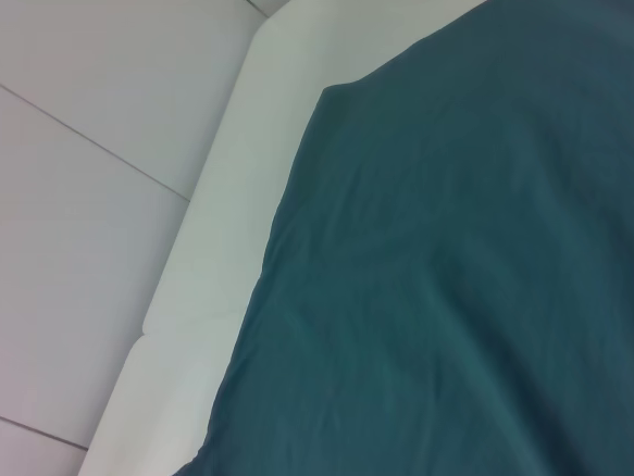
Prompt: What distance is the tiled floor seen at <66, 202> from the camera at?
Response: That's 88.5 centimeters.

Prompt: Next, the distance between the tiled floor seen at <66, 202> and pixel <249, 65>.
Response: The distance is about 37.5 centimeters.

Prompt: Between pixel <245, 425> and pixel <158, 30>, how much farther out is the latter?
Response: About 44.0 centimeters further away.

